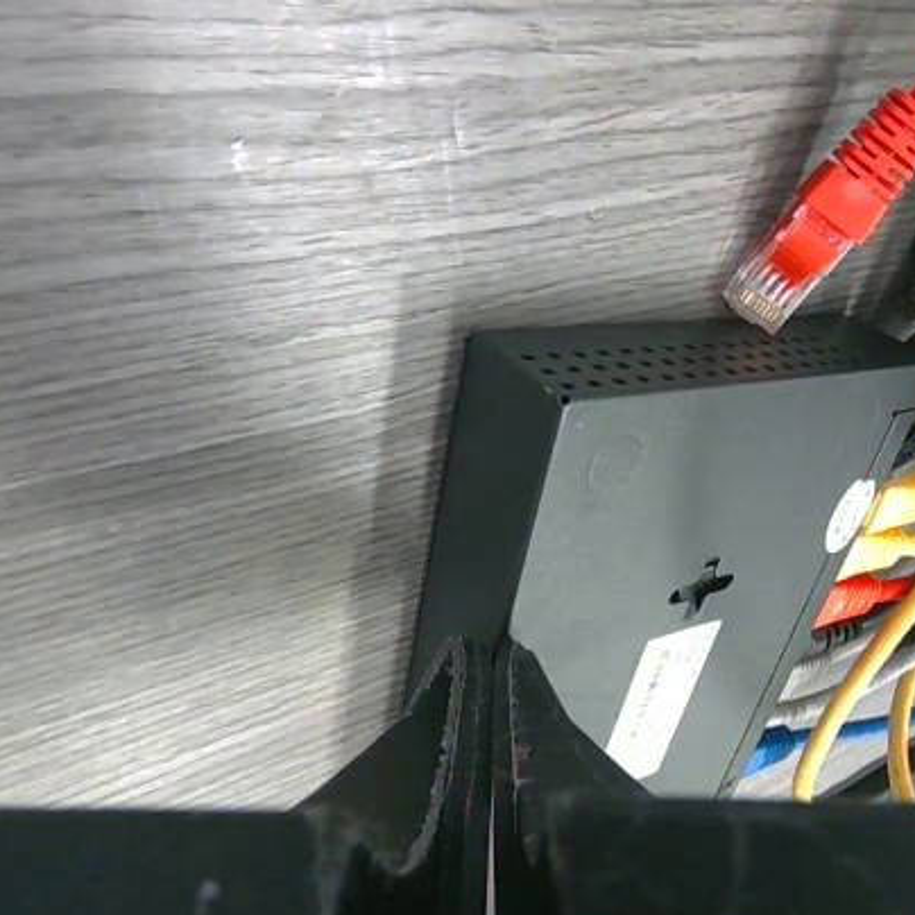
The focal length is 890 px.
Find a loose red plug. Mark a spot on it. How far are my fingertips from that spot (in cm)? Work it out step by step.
Where the fingertips would meet: pixel (484, 657), depth ≈ 14.9 cm
Loose red plug: pixel (818, 234), depth ≈ 15.7 cm
Forward = object depth − fingertip depth = 15.7 − 14.9 = 0.8 cm
Right of the fingertips ≈ 5.9 cm
Down from the fingertips ≈ -7.4 cm
Total distance = √(forward² + right² + down²) = √(0.8² + 5.9² + (-7.4)²) = 9.5 cm
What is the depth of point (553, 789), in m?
0.084
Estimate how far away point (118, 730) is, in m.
0.144
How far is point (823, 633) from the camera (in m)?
0.240
